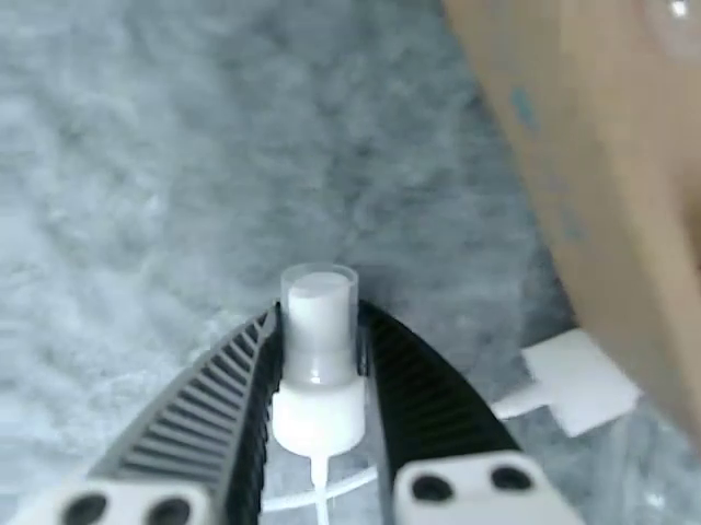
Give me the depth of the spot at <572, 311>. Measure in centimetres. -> about 12.1 cm
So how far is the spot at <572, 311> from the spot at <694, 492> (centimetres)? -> about 7.1 cm
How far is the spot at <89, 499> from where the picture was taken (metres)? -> about 0.073 m
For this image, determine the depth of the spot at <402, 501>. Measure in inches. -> about 2.9 in
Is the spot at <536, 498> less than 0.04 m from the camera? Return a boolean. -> false
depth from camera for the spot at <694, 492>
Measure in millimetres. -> about 139 mm
